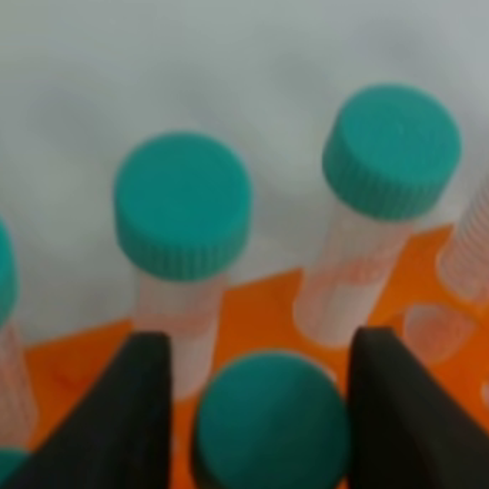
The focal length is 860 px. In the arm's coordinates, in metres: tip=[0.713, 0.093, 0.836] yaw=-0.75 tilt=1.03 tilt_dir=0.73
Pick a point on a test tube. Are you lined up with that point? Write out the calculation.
Test tube: pixel (271, 431)
Spot straight below the gripper: (262, 392)
Error right in the image ≈ -0.002 m
Error up in the image ≈ -0.011 m
Image right, in the arm's axes = (cos(yaw), sin(yaw)) = (cos(-0.75), sin(-0.75)) = (0.732, -0.682)
Image up, in the arm's axes = (-sin(yaw), cos(yaw)) = (0.682, 0.732)
Move = error right × image right + error up × image up = -0.002 × (0.732, -0.682) + (-0.011) × (0.682, 0.732) = (-0.009, -0.007) m
Goal = tip + move = (0.713, 0.093) + (-0.009, -0.007) = (0.704, 0.086) m
Distance to move = √((-0.009)² + (-0.007)²) = 0.011 m
Lined up (within 0.02 m)? 0.011 < 0.02, so yes
